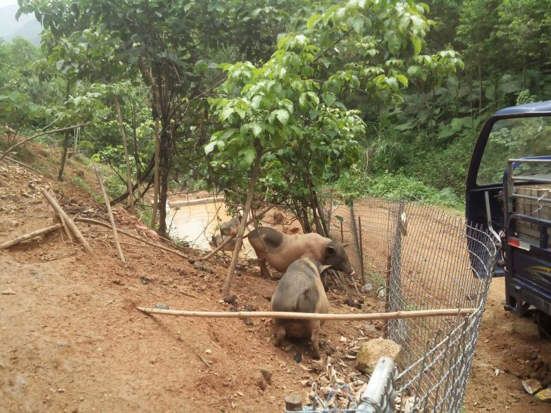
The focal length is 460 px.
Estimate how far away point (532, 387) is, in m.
4.31
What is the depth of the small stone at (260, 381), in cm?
363.7
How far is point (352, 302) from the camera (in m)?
6.16
